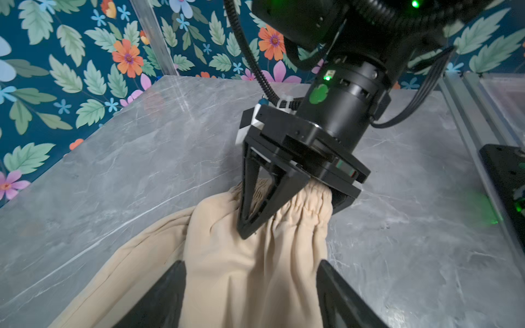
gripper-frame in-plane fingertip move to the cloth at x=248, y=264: left by 1 millimeter / down by 74 millimeters
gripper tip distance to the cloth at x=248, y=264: 94 millimeters
